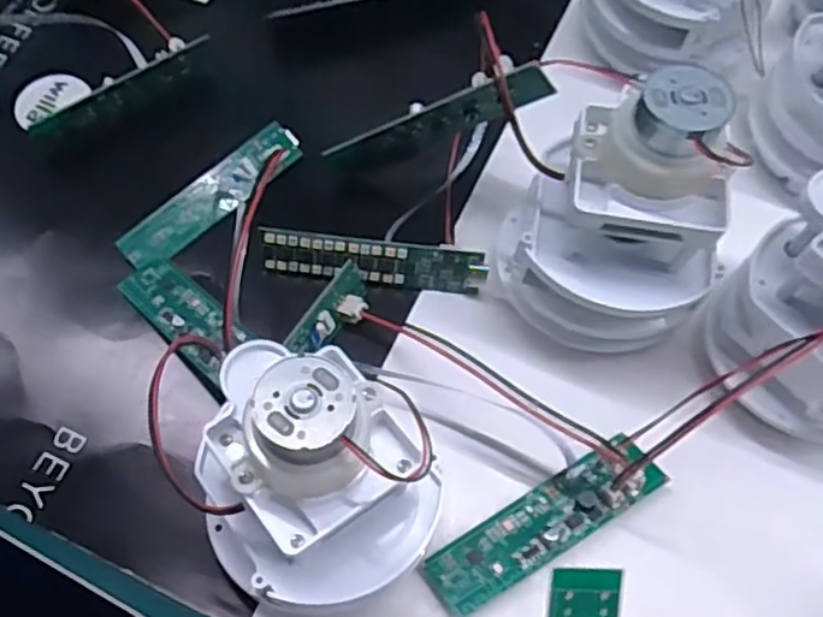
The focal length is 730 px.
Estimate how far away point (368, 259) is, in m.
0.270
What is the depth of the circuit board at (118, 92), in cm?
30.9
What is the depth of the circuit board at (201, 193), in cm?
29.1
